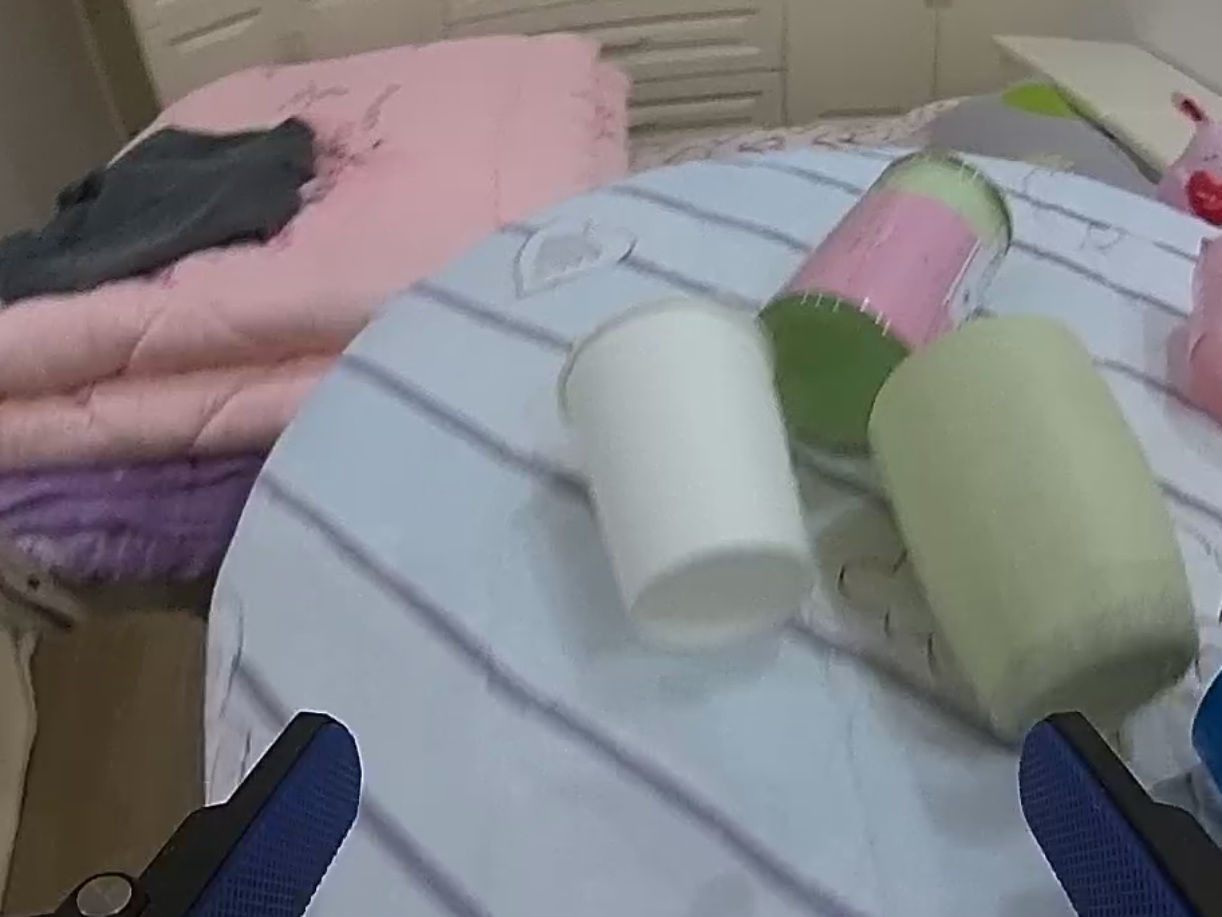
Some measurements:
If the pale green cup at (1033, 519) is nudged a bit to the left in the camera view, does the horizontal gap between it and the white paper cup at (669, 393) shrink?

yes

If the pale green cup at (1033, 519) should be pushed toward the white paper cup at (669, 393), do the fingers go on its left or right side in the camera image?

right

